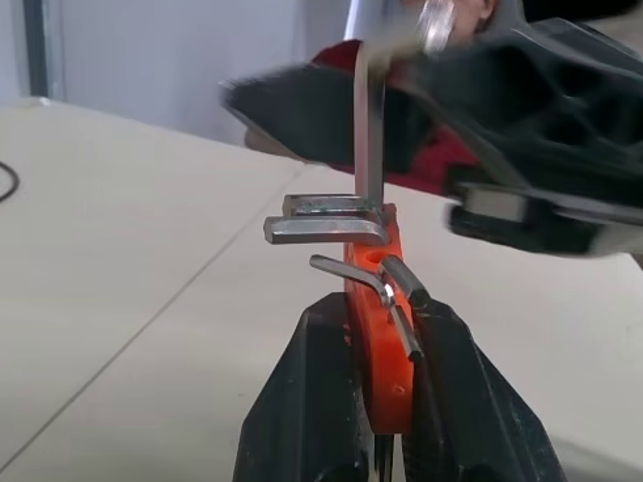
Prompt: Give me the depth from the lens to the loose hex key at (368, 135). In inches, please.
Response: ~3.4 inches

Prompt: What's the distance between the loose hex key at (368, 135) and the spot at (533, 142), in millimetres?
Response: ~29 millimetres

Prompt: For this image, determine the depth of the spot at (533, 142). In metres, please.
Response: ~0.089 metres

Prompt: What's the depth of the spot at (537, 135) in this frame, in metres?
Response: ~0.091 metres

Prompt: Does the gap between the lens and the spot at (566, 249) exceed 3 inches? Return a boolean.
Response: True

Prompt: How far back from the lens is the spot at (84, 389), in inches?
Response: ~9.8 inches

